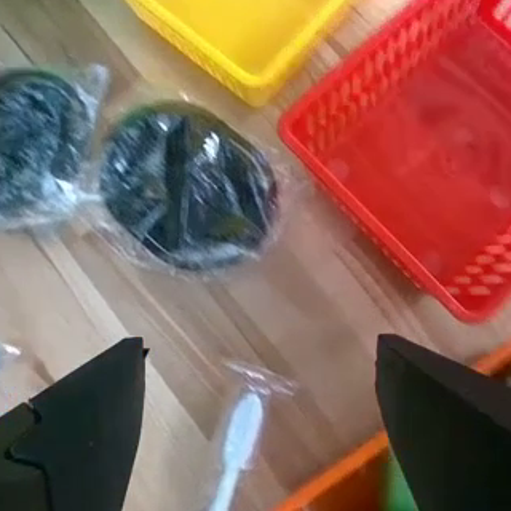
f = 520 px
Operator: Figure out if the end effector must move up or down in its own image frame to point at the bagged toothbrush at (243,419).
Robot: down
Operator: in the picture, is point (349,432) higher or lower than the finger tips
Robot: lower
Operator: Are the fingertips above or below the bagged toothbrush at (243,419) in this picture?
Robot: above
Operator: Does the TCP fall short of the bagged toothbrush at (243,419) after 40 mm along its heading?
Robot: yes
